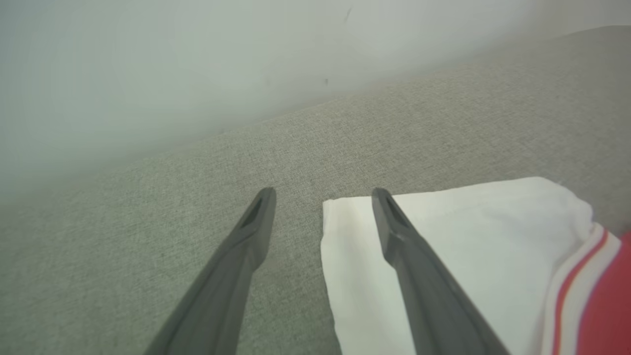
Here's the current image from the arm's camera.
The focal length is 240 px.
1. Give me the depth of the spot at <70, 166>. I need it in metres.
0.290 m or so.
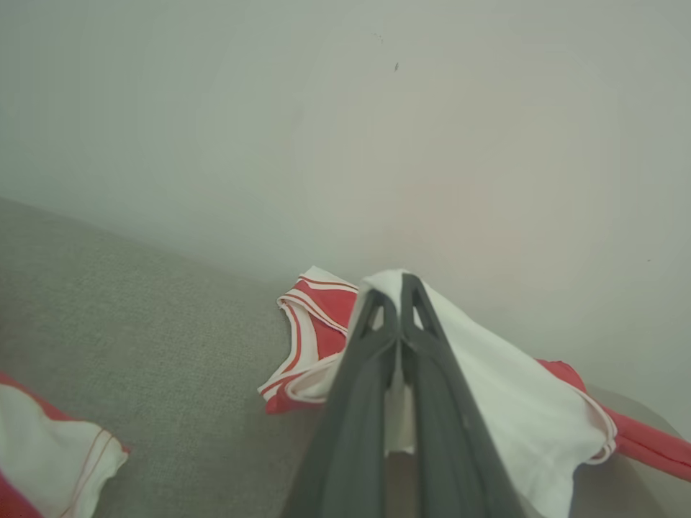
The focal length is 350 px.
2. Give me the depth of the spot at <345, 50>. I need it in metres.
0.412 m or so.
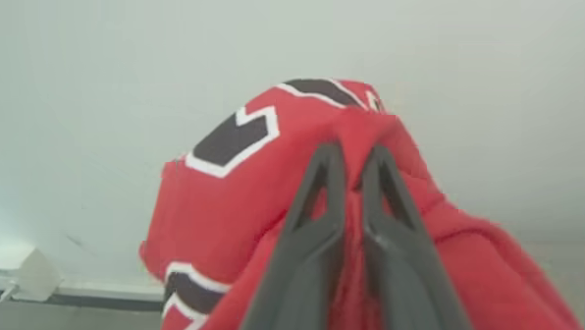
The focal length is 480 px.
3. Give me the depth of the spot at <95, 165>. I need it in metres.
0.588 m or so.
